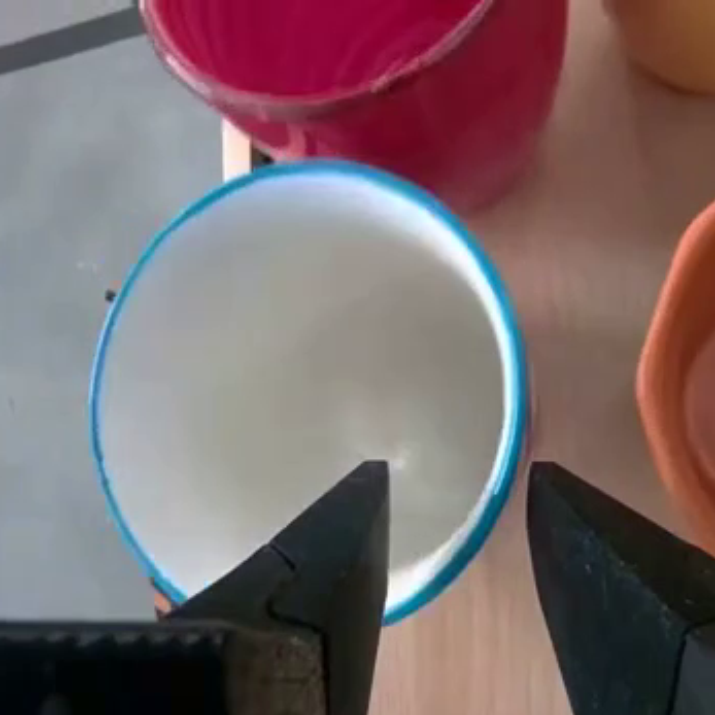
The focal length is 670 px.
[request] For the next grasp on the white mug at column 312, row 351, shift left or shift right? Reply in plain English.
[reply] Relative to my fingers, the white mug at column 312, row 351 is on my left.
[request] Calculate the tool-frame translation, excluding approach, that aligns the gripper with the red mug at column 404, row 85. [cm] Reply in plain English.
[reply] The sideways and vertical offset from the gripper's axis to the red mug at column 404, row 85 is 1.0 cm to the left and 6.4 cm up.
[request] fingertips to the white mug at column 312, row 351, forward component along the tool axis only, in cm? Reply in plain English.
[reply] Looking down the gripper's axis, the fingertips are behind the white mug at column 312, row 351 by 2.4 cm.
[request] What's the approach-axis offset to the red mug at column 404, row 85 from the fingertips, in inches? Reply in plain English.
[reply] Depth-wise, along the approach, the red mug at column 404, row 85 lies in front of the fingers by 1.4 in.
